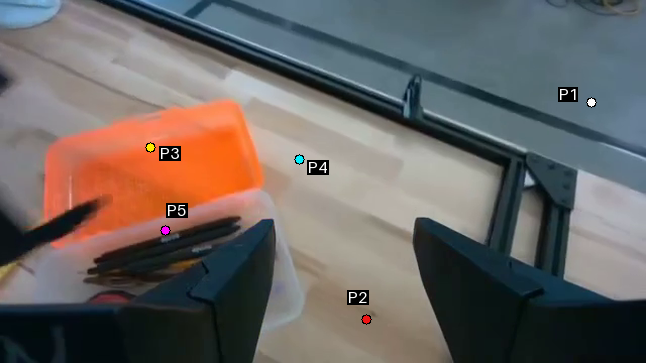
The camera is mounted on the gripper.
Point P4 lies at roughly 16.0 inches from the camera.
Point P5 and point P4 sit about 6.7 inches from each other.
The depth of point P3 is 15.7 inches.
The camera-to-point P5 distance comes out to 13.3 inches.
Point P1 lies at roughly 67.9 inches from the camera.
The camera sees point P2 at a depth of 12.6 inches.
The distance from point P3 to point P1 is 84.4 inches.
